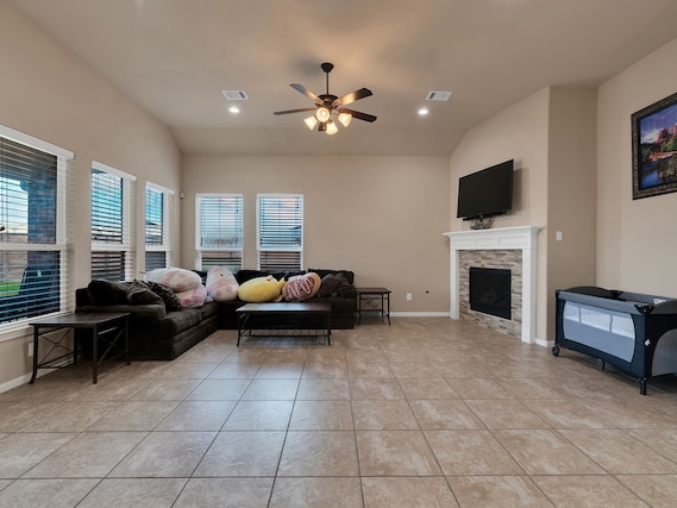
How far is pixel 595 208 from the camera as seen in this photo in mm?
4060

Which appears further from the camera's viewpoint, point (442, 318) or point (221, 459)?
point (442, 318)

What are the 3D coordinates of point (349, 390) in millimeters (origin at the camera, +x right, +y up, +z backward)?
(92, -1169, -2773)

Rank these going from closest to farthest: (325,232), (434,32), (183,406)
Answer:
(183,406) < (434,32) < (325,232)

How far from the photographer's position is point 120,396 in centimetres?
265

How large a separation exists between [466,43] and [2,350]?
499 cm

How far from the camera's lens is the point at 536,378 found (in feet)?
10.0

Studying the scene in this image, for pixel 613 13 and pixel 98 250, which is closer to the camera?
pixel 613 13

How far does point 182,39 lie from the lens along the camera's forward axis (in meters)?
3.12

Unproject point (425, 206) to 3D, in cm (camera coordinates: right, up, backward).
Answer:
(163, 89, -608)

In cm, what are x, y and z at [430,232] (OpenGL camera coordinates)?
(171, 40, -607)

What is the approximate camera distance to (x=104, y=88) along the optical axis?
3.88 m

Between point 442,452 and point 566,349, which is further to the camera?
point 566,349

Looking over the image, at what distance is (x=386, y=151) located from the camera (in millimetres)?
5979

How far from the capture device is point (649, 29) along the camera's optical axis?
2.97 m

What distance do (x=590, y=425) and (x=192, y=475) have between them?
256cm

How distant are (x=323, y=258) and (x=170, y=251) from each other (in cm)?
268

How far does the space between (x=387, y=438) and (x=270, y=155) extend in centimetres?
523

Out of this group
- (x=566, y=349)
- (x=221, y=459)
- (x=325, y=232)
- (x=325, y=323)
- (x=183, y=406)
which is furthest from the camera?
(x=325, y=232)

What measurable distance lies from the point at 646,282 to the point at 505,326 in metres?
1.74

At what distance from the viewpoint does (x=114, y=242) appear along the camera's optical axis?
4291 millimetres

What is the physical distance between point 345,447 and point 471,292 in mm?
4176

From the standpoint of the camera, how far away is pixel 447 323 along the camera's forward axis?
17.9 feet
